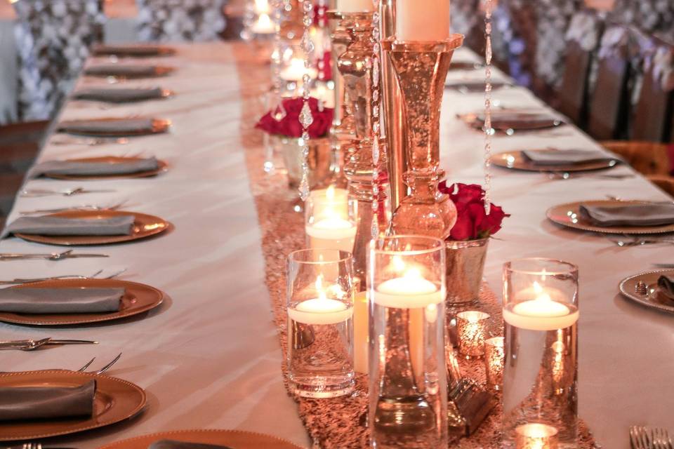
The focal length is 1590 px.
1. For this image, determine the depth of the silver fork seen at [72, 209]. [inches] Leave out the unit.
131.2
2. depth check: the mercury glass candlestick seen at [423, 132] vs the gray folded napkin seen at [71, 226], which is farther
gray folded napkin
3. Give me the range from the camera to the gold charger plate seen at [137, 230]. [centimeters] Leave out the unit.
316.8
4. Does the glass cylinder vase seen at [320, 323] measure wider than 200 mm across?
No.
